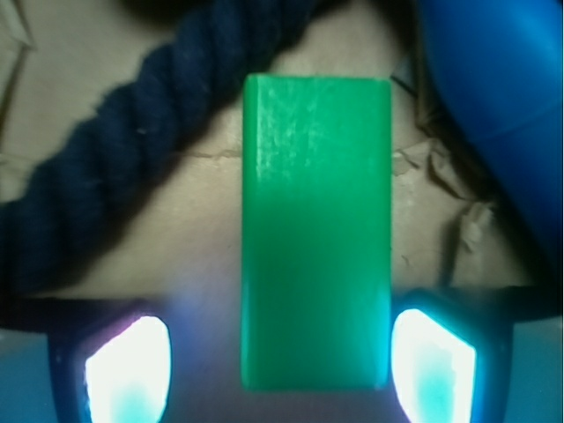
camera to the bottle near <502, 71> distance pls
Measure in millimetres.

Somewhere near 47 mm.

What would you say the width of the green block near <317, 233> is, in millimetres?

Somewhere near 29 mm.

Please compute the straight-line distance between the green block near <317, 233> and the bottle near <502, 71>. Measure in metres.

Around 0.044 m, point to point.

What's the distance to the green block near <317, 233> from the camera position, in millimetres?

About 55 mm from the camera.

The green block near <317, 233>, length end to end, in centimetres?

Roughly 6.0 cm at its longest.

